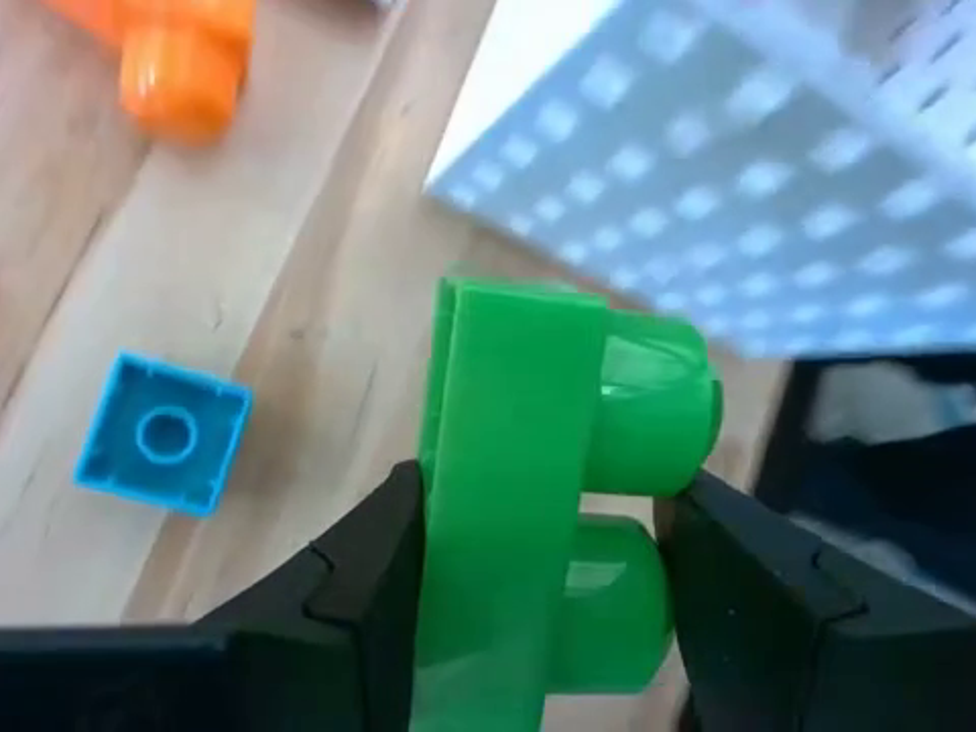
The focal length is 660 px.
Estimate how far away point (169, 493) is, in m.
0.155
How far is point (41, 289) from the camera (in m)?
0.165
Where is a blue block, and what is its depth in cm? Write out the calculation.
Position in the image: (169, 415)
Edge pixels: (96, 414), (231, 459)
Apparent size = √((231 - 96)² + (459 - 414)²) = 142 px
True size ≈ 3.1 cm
Distance = focal length · true size / apparent size = 660 · 3.1 / 142 = 14.4 cm
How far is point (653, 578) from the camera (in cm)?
9.0
